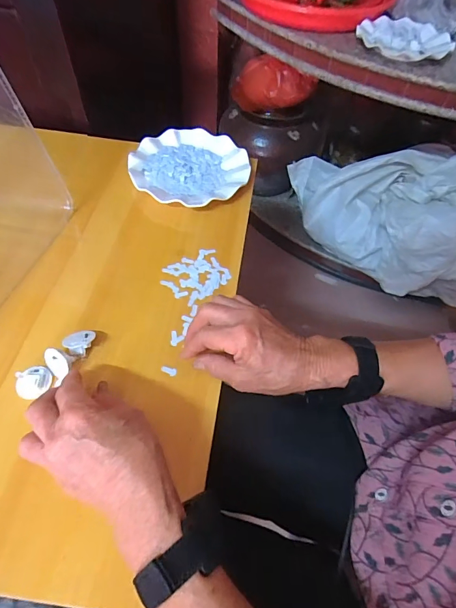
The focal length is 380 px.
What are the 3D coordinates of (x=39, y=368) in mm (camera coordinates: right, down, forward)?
(-192, 63, 409)

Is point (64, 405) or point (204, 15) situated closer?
point (64, 405)

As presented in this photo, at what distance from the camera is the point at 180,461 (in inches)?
14.75

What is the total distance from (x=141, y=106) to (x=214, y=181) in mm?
779

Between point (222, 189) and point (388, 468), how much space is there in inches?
16.48

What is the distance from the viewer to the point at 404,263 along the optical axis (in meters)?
0.938

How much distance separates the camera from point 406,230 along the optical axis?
902 millimetres

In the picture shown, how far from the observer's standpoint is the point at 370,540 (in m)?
0.372

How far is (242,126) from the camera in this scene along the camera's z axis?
1067 mm

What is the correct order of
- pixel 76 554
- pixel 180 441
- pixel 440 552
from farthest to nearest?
pixel 180 441 > pixel 76 554 > pixel 440 552

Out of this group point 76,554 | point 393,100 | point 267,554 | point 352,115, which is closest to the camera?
point 76,554

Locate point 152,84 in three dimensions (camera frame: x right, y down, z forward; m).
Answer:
(-0.223, -0.657, 1.105)

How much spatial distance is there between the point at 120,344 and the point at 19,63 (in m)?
0.513

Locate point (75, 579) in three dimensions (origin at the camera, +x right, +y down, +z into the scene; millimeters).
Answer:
(-117, 211, 321)

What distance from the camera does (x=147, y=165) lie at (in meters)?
0.595

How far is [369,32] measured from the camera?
2.352 ft

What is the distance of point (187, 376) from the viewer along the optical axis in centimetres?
41.9

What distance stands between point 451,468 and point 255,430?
0.643 ft

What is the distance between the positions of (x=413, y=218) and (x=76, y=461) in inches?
34.44

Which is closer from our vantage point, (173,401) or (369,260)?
(173,401)

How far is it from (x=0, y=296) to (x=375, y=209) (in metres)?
0.911

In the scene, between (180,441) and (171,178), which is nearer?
(180,441)

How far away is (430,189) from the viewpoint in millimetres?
966
